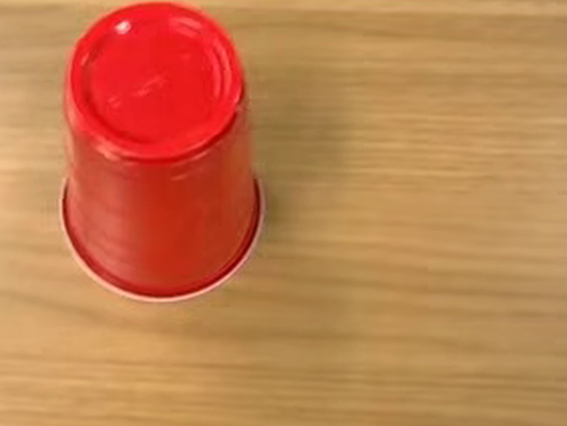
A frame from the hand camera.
Prompt: Which lies at a shorter distance from the camera: the surface at (97,205) or the surface at (348,99)?
Response: The surface at (97,205)

Prompt: Which lies at a shorter distance from the camera: the surface at (43,153) or the surface at (129,17)?
Response: The surface at (129,17)

Prompt: Which lies at a shorter distance from the camera: the surface at (411,25) or the surface at (461,420)?
Response: The surface at (461,420)

Prompt: Let me know the depth of the surface at (429,57).
Response: About 0.427m

Prompt: Based on this photo, what's the distance between the surface at (348,99) and the surface at (411,25)?
Response: About 0.056m

Prompt: How far would I have to move to get from the surface at (97,205) to the surface at (129,17) in a straight line?
Response: About 0.072m

Prompt: Estimate the real-world distance between the surface at (43,153) and the surface at (429,57).
Response: About 0.203m

